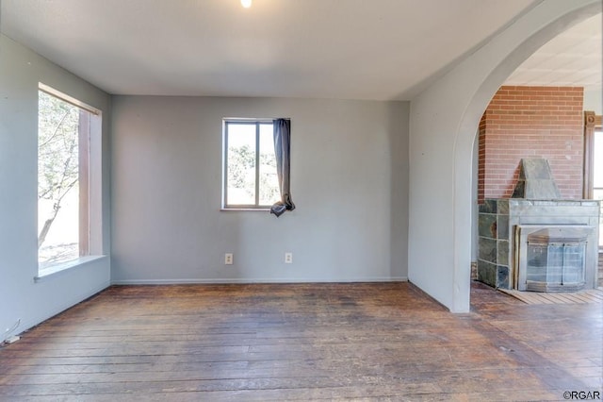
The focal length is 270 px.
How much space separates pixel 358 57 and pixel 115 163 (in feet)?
10.1

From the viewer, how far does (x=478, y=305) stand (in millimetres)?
2793

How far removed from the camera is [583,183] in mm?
3576

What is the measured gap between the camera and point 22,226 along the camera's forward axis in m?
2.19

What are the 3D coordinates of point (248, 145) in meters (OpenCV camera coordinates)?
(-0.70, -0.72, 3.52)

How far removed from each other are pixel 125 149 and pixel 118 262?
1411 mm

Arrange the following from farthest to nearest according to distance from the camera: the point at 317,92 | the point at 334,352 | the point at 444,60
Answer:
1. the point at 317,92
2. the point at 444,60
3. the point at 334,352

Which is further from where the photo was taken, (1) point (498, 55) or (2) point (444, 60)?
(2) point (444, 60)

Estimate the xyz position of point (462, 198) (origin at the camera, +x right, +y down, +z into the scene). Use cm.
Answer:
(153, -2, 256)

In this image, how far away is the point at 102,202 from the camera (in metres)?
3.20

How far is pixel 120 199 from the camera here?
3338mm

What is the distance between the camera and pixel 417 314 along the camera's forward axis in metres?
2.57

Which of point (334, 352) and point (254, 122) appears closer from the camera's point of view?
point (334, 352)

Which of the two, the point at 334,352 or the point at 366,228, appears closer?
the point at 334,352

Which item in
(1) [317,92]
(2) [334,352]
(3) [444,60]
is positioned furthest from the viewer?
(1) [317,92]

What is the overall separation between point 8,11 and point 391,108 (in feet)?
11.6

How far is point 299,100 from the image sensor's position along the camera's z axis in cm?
343

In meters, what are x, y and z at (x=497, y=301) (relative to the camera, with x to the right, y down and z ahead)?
(2.12, 1.08, 2.89)

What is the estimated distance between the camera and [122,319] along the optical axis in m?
2.45

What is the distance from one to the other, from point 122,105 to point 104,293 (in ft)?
7.38

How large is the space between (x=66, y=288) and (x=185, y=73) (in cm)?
243

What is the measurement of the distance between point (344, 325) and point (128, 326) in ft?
6.13

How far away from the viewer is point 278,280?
3.46 m
